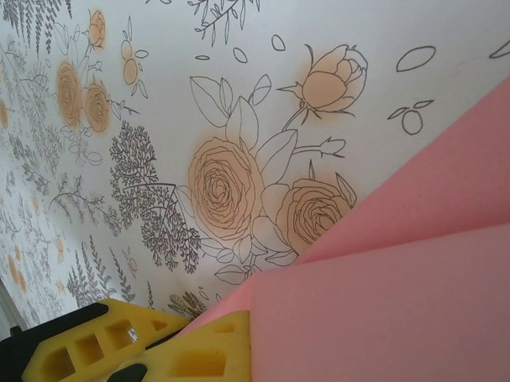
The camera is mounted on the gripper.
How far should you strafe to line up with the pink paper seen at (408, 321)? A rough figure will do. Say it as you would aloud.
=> right by twenty-four millimetres
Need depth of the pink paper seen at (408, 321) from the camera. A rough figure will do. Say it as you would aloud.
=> fifty-one millimetres
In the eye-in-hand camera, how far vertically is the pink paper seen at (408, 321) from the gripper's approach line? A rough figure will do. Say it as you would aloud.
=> up by thirty-three millimetres
